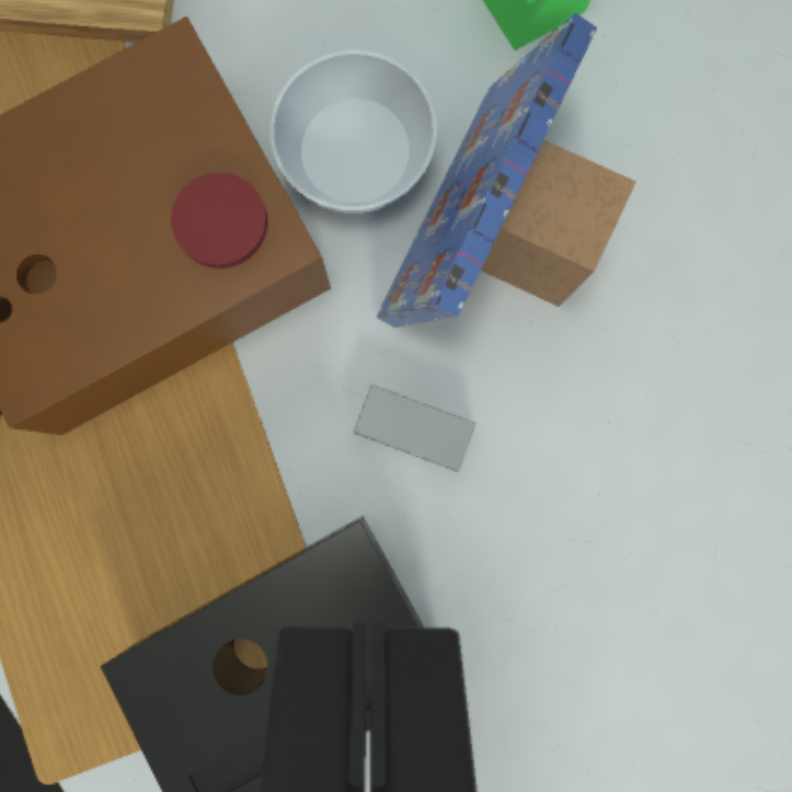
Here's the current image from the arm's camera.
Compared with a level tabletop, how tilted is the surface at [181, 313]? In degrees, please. Approximately 0°.
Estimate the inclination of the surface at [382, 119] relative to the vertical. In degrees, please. Approximately 89°.
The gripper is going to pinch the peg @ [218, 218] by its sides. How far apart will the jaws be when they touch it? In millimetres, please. Approximately 52mm.
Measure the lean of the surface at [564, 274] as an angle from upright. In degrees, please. Approximately 0°.
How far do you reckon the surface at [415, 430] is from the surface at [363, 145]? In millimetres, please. Approximately 189mm.
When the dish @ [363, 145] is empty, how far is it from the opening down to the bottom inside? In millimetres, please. Approximately 31mm.
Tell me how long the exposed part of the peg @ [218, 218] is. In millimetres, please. Approximately 8mm.
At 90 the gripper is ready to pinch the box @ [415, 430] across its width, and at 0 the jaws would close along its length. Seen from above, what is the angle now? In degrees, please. Approximately 20°.
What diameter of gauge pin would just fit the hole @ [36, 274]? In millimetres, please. Approximately 23mm.
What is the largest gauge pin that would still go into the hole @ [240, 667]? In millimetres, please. Approximately 30mm.
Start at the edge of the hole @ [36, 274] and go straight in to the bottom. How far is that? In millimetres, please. Approximately 13mm.
